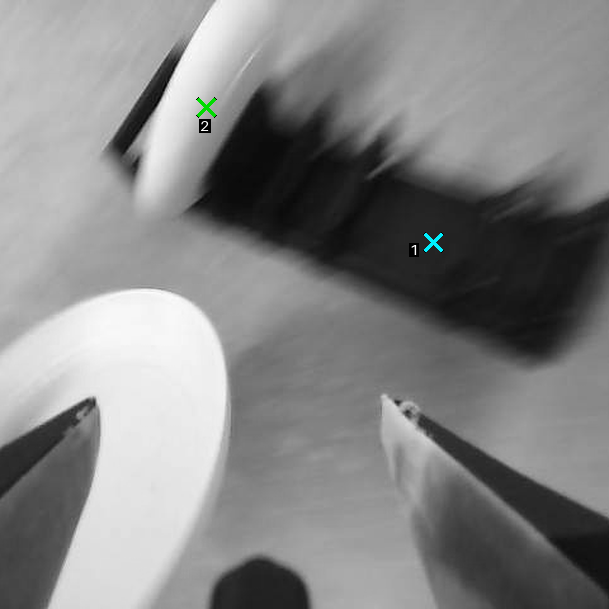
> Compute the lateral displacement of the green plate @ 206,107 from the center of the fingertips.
Left 1.2 in.
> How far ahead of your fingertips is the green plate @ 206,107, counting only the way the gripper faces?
12.2 in.
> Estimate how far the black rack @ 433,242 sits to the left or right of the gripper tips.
Right 6.0 in.
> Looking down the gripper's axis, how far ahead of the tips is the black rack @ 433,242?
13.7 in.
